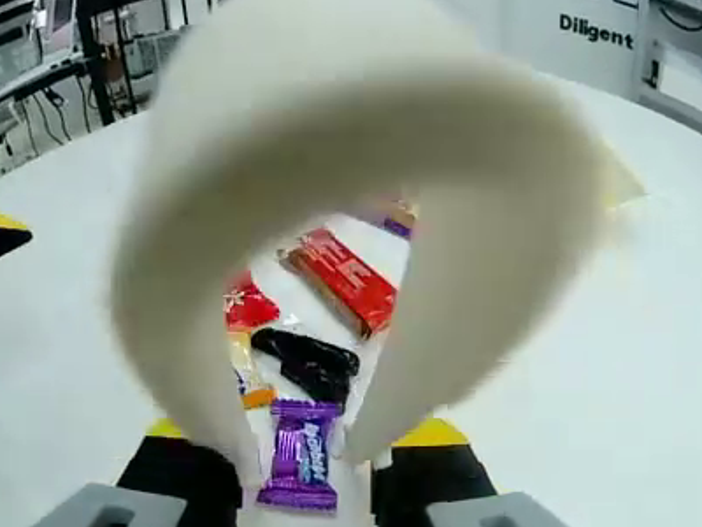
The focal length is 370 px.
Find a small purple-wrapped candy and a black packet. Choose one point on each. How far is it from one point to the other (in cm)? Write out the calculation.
Small purple-wrapped candy: at (300, 454), depth ≈ 12.1 cm
Black packet: at (306, 362), depth ≈ 15.1 cm
Difference across the image ≈ 2.7 cm
Depth difference = 15.1 − 12.1 = 3.0 cm
Distance = √(difference across the image² + depth difference²) = √(2.7² + 3.0²) = 4.0 cm
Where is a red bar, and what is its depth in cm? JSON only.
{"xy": [336, 278], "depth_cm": 18.4}
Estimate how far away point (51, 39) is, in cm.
64.6
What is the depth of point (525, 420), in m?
0.12
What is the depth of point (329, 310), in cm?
18.7
